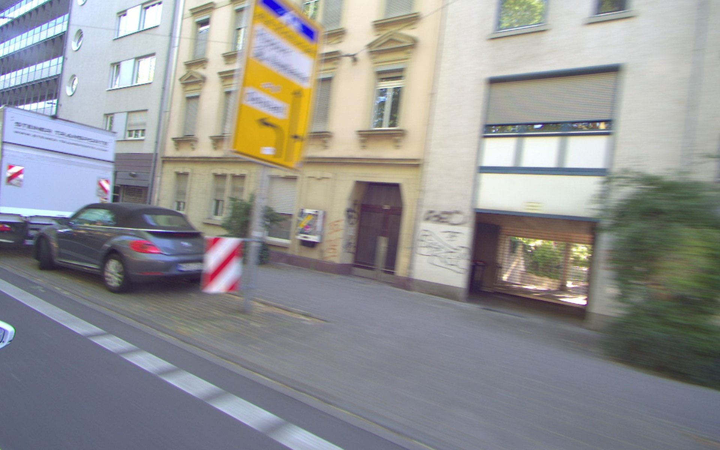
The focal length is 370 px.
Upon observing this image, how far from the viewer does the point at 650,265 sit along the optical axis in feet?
19.5

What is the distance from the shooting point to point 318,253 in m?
12.4

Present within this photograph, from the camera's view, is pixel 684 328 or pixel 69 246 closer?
pixel 684 328

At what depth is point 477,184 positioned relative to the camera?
386 inches

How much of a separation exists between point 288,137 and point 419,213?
5418 millimetres

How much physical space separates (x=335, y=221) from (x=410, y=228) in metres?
2.65

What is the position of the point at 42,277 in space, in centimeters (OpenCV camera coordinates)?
(-593, 75, 688)

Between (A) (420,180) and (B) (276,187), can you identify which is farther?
(B) (276,187)

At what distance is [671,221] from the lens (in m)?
5.76

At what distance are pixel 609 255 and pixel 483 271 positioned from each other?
21.5 ft

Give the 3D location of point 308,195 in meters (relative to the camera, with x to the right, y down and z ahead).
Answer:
(-1.82, -1.31, 12.77)

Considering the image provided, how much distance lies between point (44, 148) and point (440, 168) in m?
9.56

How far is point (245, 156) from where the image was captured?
5480 mm

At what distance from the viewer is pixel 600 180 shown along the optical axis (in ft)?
27.6

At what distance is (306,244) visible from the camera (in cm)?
1241

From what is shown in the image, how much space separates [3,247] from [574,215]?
47.1ft

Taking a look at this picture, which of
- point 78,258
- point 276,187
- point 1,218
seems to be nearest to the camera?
point 78,258

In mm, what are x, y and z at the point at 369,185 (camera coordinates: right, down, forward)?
(271, -1595, 12485)

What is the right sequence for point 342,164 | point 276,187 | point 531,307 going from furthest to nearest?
point 276,187, point 342,164, point 531,307

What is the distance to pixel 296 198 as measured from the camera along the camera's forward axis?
13.0 metres

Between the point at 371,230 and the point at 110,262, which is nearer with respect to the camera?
the point at 110,262

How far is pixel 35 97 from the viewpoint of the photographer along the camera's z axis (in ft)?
101

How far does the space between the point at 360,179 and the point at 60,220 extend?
748cm
